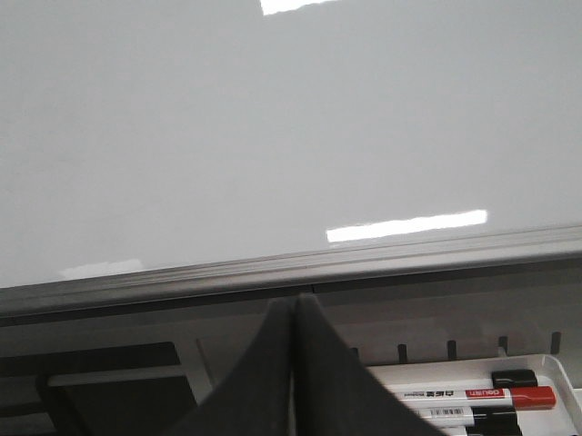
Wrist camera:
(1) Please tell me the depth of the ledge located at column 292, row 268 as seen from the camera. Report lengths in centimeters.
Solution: 29.6 cm
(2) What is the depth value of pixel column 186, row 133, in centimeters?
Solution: 32.0 cm
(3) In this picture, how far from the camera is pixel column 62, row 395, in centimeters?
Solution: 42.6 cm
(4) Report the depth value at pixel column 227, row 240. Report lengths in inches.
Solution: 12.1 in
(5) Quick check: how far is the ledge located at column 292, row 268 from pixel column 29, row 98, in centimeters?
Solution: 24.4 cm
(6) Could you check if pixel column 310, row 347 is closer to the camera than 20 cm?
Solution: Yes
